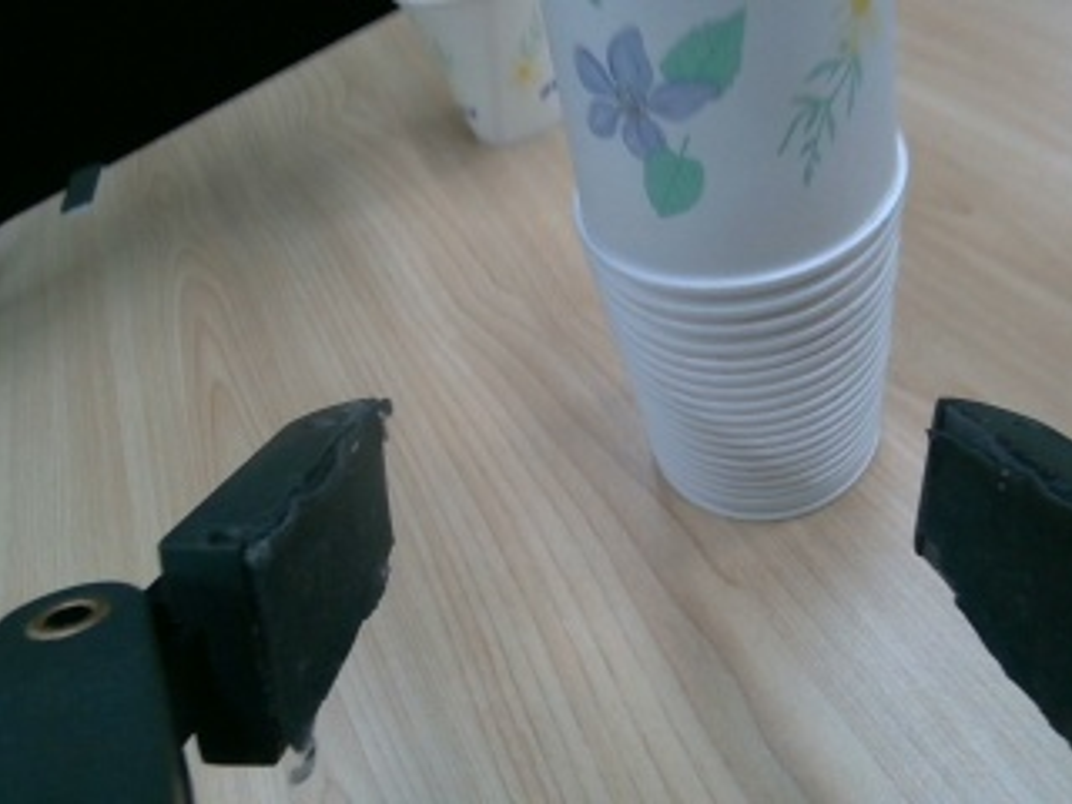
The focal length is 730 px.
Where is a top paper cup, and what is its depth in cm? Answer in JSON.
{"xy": [728, 92], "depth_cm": 11.8}
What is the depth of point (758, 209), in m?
0.132
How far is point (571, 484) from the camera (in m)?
0.245
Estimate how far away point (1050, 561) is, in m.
0.071
